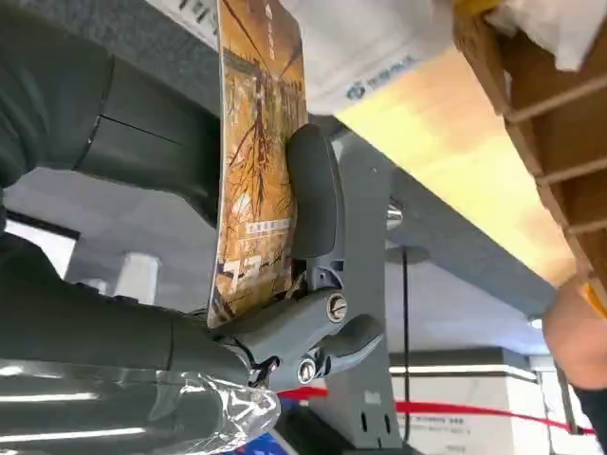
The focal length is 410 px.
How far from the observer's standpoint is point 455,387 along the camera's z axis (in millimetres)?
5599

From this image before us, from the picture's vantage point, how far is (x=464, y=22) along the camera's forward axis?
120 millimetres

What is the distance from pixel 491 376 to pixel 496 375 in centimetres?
6.8

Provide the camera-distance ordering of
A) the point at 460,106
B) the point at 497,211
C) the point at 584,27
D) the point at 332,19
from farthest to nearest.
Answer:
the point at 497,211
the point at 460,106
the point at 332,19
the point at 584,27

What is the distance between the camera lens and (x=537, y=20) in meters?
0.119

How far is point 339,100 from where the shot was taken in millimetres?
202

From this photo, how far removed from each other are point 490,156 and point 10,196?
2.701 metres

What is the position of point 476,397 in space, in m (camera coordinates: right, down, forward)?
(2.263, 2.232, 5.387)

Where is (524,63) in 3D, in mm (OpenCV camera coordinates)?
(71, -53, 133)

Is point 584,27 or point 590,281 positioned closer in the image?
point 584,27

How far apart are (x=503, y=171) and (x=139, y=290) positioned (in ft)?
9.739

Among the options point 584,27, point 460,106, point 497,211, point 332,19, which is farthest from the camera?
point 497,211

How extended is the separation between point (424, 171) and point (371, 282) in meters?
1.112

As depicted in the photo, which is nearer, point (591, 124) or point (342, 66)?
point (591, 124)

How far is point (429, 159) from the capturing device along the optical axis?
29.1 cm

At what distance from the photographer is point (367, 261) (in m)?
1.403

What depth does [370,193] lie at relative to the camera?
1493 millimetres

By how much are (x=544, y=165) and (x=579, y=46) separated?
0.128ft

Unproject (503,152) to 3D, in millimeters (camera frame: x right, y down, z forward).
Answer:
(135, -51, 282)

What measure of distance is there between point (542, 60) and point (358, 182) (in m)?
1.343

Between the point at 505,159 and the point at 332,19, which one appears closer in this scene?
the point at 332,19

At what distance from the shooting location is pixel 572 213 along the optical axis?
15.4cm

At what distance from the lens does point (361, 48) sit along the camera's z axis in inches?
6.90
